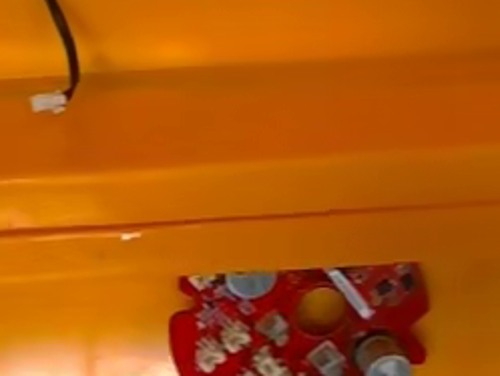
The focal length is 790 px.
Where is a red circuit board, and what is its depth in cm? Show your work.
Pixel: (266, 364)
Endpoints: (176, 362), (422, 348)
Span in the image = √((422 − 176)² + (362 − 348)²) = 246 px
Actual span ≈ 8.9 cm
Distance from the camera = focal length × actual span / span in the image = 790 × 8.9 / 246 = 28.6 cm
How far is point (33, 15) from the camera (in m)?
0.245
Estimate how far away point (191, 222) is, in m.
0.201
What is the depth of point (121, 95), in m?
0.243
